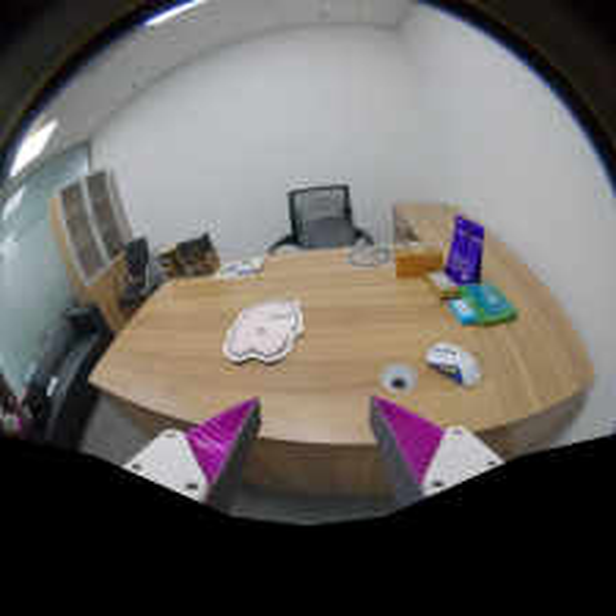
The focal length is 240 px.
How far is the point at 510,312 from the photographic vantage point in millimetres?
442

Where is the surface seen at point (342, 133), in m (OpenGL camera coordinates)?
(0.252, 1.292, -1.429)

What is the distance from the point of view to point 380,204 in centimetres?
172.4

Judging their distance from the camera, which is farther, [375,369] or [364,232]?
[364,232]

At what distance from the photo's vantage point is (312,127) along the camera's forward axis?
4.702 ft

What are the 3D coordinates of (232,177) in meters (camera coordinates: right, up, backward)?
(-0.641, 1.096, -1.745)

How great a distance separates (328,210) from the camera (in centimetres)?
141.5

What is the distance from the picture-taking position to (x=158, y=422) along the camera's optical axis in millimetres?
473

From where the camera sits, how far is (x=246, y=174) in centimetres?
172.3

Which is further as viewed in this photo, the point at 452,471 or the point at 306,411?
the point at 306,411

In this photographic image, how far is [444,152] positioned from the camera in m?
1.290

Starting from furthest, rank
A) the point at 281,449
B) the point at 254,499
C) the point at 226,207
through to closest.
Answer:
the point at 226,207
the point at 254,499
the point at 281,449

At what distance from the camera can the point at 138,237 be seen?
218.0 cm

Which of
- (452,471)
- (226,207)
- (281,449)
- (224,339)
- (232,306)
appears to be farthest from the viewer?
(226,207)

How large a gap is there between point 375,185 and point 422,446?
190.9 centimetres

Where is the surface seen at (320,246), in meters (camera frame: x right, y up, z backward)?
(0.072, 0.370, -1.424)

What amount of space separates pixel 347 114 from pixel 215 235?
5.177ft

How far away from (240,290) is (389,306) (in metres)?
0.482

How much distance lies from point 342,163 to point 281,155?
0.475 m

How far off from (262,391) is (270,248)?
1.125 meters

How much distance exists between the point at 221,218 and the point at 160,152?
100.1 centimetres

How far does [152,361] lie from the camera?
1.837 feet

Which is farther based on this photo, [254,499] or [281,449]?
[254,499]
